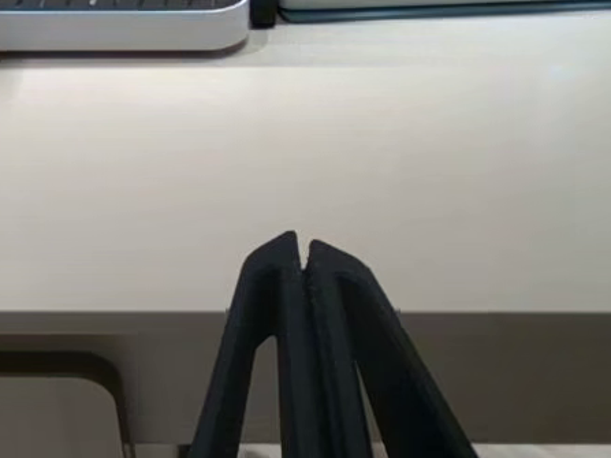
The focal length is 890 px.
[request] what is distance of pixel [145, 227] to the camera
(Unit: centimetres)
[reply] Maybe 42.0 cm.
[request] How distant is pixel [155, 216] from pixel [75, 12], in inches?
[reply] Somewhere around 6.9 in.
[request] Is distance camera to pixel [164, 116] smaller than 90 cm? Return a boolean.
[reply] true
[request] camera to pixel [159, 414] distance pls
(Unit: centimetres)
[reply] Roughly 42.2 cm from the viewpoint.
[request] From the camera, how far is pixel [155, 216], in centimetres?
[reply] Close to 42.6 cm.
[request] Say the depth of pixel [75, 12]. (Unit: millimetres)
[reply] About 533 mm.
